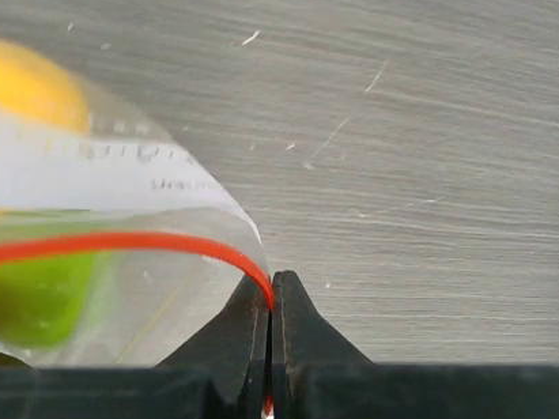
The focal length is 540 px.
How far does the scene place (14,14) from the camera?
0.292 meters

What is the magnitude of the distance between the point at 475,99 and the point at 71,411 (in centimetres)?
40.8

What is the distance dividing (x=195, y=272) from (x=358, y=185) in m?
0.125

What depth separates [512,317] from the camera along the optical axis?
0.416 m

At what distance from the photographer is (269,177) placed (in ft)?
1.130

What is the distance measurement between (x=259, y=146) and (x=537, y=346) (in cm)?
28.0

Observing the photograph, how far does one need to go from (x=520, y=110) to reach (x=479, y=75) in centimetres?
4.6

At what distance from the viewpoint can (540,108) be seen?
418 mm

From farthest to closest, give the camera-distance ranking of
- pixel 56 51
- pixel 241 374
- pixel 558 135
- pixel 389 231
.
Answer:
pixel 558 135
pixel 389 231
pixel 56 51
pixel 241 374

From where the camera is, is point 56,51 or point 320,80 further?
point 320,80

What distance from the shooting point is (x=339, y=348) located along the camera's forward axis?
89 mm

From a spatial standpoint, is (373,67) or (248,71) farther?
(373,67)

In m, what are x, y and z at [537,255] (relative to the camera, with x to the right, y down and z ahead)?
(0.205, 0.036, 0.422)

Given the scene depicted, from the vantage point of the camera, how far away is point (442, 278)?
0.392 metres

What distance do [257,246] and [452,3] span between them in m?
0.227

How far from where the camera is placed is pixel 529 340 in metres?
0.422

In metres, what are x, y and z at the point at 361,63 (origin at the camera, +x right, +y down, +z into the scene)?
(0.055, -0.099, 0.364)

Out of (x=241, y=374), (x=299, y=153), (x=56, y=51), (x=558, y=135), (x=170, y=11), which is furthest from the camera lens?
(x=558, y=135)

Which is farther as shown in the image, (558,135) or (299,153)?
(558,135)

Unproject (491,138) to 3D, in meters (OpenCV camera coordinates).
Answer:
(0.160, -0.054, 0.403)

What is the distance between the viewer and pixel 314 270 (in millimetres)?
357

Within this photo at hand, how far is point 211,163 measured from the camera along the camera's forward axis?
0.331 meters

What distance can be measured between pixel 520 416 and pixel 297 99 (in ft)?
1.075
